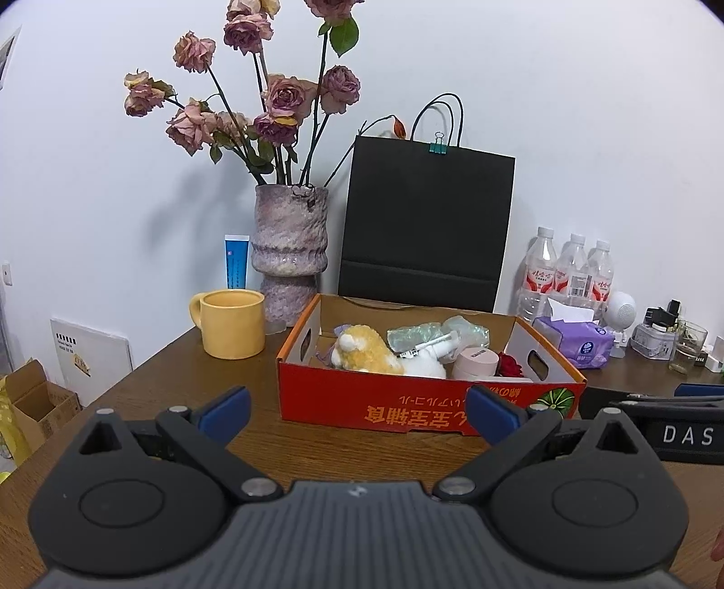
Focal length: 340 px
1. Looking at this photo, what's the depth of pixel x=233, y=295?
It's roughly 19.6 in from the lens.
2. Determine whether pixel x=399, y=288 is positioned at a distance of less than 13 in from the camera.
no
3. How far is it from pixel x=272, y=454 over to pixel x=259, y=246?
Around 13.8 in, point to point.
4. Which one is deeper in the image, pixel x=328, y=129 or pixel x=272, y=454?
Pixel x=328, y=129.
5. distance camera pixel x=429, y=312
Maybe 20.5 in.
